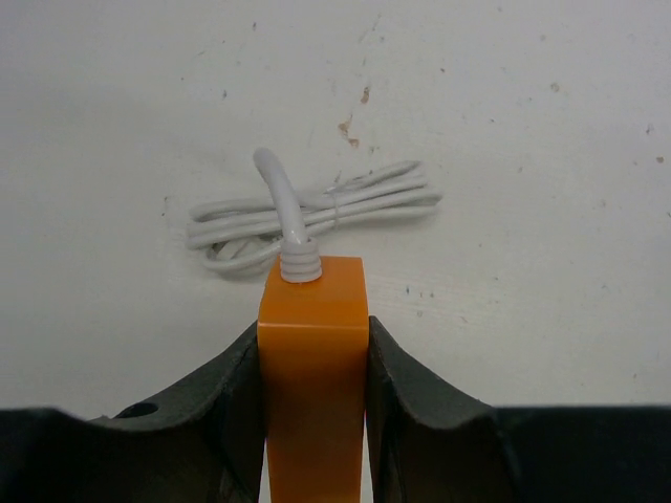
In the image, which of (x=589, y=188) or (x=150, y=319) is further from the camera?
(x=589, y=188)

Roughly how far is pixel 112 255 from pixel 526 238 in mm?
302

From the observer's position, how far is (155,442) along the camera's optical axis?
0.05 metres

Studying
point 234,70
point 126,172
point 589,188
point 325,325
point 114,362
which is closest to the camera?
point 325,325

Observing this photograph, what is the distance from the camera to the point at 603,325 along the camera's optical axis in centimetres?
31.1

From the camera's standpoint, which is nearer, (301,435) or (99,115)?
(301,435)

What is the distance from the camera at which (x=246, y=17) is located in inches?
12.46

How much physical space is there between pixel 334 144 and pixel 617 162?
0.23m

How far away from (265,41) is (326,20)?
5.2cm

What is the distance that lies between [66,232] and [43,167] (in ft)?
0.16

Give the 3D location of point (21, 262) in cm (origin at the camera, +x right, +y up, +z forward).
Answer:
(-21.3, -0.5, 26.9)

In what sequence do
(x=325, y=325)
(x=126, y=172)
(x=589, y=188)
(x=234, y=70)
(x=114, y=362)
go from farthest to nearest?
(x=589, y=188), (x=234, y=70), (x=126, y=172), (x=114, y=362), (x=325, y=325)

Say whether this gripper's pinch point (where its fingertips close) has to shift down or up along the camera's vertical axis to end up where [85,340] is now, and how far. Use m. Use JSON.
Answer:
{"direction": "down", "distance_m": 0.032}

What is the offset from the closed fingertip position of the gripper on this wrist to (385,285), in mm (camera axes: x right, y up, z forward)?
(39, 2, 147)

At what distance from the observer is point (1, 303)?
0.865 ft

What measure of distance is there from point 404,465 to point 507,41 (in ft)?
1.23

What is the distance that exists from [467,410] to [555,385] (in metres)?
0.28

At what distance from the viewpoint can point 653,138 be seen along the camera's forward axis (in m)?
0.34

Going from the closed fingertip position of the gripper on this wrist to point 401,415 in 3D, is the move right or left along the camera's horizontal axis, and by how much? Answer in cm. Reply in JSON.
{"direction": "right", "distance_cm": 1.8}

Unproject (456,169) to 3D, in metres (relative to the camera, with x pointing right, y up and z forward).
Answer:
(0.089, 0.067, 0.317)

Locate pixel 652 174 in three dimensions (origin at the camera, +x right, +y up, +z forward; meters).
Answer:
(0.260, 0.067, 0.338)

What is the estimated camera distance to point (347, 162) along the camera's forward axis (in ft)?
1.01

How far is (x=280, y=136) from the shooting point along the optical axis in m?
0.30

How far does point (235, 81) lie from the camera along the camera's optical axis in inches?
12.08

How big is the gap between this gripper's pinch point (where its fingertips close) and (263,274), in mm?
147

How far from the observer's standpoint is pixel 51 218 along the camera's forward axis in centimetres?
27.5
